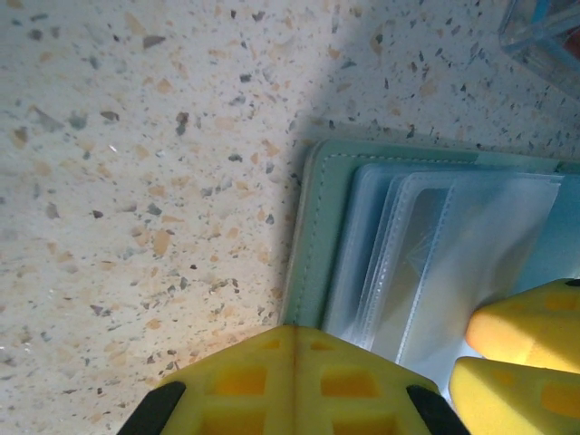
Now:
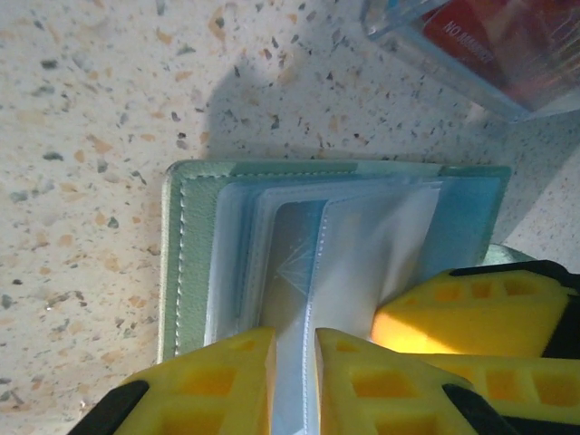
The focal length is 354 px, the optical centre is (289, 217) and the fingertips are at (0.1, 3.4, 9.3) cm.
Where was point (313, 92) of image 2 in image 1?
[446, 104]
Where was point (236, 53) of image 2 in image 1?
[389, 66]
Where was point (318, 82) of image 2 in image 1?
[452, 94]
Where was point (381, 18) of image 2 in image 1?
[519, 30]
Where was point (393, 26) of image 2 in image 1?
[535, 39]
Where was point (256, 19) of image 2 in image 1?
[408, 34]
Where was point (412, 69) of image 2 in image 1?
[539, 80]
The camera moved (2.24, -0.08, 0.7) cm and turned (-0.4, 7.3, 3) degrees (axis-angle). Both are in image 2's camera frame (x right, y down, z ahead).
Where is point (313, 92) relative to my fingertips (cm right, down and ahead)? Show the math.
Same point in image 1: (446, 104)
Lens distortion: small
With the camera's turn undone = (446, 104) rotated by (0.4, -7.3, -3) degrees = (389, 100)
Parallax in x = 389 - 313 = 76 px
Pixels from centre = 389 - 289 = 100 px
Depth = (focal length * move right - pixels from centre * move ahead) / parallax = (354 * 2.24 - 100 * 0.7) / 76 = (792.96 - 70) / 76 = 722.96 / 76 = 9.5 cm
Right of the camera = (x - centre x) * depth / focal length = (313 - 289) * 9.5 / 354 = 0.6 cm
Down from the camera = (y - centre y) * depth / focal length = (92 - 217) * 9.5 / 354 = -3.4 cm
Offset = (right, down, depth) - fingertips = (0.6, -3.4, 9.5) - (0.1, 3.4, 9.3) = (0.5, -6.8, 0.2) cm
Between the fingers? no
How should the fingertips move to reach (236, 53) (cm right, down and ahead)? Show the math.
Same point in image 1: (389, 66)
Lens distortion: small
With the camera's turn undone = (389, 66) rotated by (0.4, -7.3, -3) degrees = (334, 63)
Parallax in x = 334 - 236 = 98 px
Pixels from centre = 334 - 289 = 45 px
Depth = (focal length * move right - pixels from centre * move ahead) / parallax = (354 * 2.24 - 45 * 0.7) / 98 = (792.96 - 31.5) / 98 = 761.46 / 98 = 7.8 cm
Right of the camera = (x - centre x) * depth / focal length = (236 - 289) * 7.8 / 354 = -1.2 cm
Down from the camera = (y - centre y) * depth / focal length = (53 - 217) * 7.8 / 354 = -3.6 cm
Offset = (right, down, depth) - fingertips = (-1.2, -3.6, 7.8) - (0.1, 3.4, 9.3) = (-1.3, -7.0, -1.5) cm
Between the fingers? no
